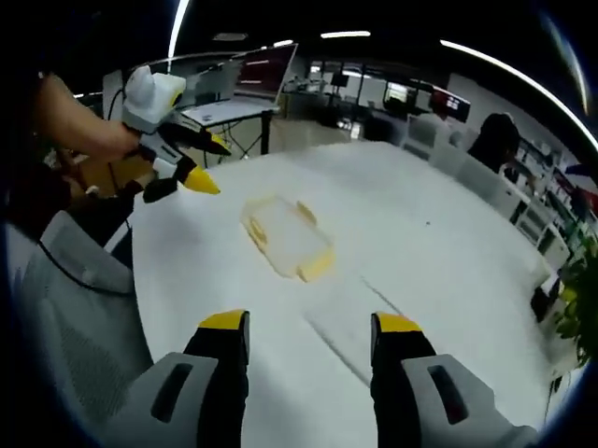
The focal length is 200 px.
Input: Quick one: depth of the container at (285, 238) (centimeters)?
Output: About 33.1cm from the camera.
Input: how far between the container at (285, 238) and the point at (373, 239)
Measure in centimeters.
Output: Close to 16.2cm.
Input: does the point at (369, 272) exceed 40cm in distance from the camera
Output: No.
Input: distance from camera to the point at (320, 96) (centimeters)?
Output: It's about 429.7cm away.
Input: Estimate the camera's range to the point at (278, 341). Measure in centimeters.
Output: 20.1cm.
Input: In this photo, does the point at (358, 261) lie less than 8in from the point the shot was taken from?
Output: No.
